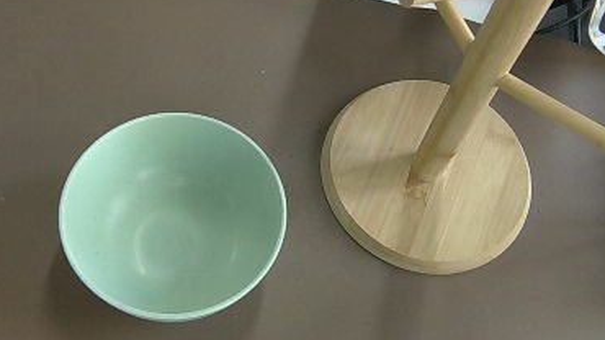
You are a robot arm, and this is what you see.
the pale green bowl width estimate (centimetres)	13.3
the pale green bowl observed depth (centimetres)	49.6
